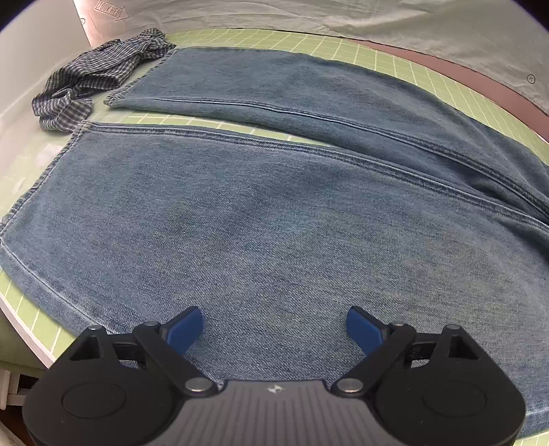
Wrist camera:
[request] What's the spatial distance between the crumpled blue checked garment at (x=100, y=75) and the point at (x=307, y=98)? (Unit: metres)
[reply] Straight line: 0.357 m.
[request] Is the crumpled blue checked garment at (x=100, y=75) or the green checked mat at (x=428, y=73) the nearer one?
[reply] I'd say the crumpled blue checked garment.
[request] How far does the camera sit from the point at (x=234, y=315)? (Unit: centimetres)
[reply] Approximately 15.2 cm.
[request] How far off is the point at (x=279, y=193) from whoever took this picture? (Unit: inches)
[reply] It's roughly 7.5 in from the lens.
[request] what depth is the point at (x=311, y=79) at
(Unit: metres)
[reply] That's 0.279 m.
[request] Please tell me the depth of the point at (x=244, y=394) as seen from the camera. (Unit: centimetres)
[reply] Estimated at 5.6 cm.
